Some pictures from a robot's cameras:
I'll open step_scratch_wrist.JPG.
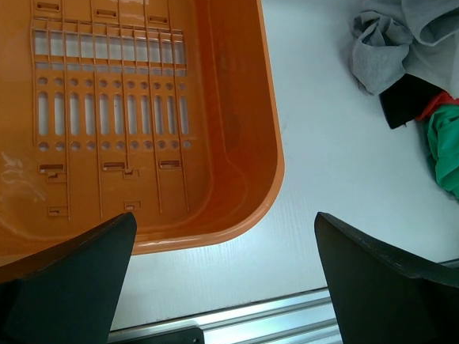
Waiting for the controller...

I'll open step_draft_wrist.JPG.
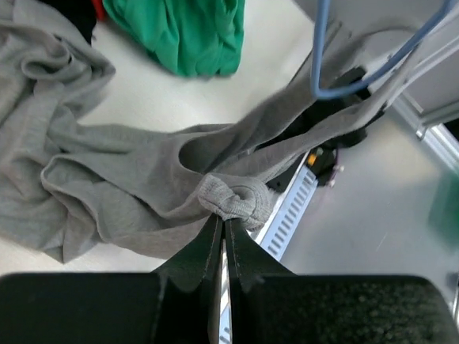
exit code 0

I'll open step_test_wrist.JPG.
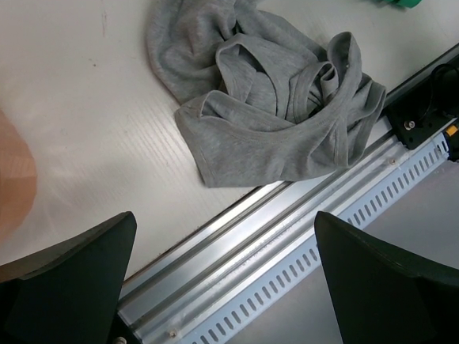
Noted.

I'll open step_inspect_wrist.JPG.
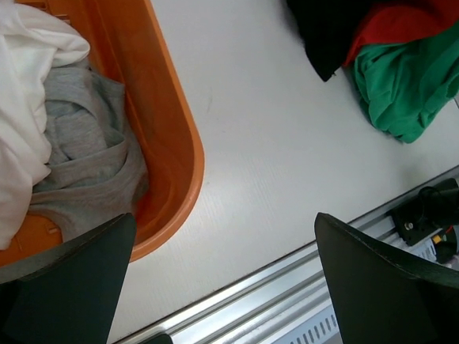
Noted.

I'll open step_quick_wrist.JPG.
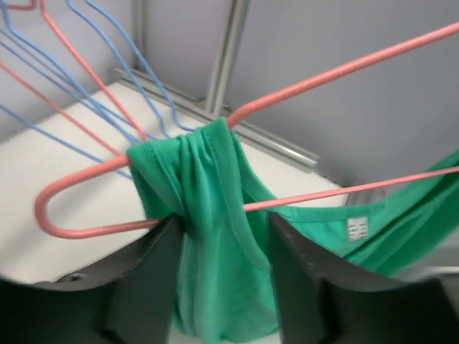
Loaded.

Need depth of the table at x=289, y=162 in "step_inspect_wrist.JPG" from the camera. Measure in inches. 18.4 inches
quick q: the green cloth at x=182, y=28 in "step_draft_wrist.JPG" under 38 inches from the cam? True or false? True
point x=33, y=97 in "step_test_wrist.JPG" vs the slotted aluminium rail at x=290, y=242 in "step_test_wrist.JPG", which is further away The slotted aluminium rail at x=290, y=242 in "step_test_wrist.JPG"
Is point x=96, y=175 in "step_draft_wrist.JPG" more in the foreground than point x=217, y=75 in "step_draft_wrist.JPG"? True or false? True
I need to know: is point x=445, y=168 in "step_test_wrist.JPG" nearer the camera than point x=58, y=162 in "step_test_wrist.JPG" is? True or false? False
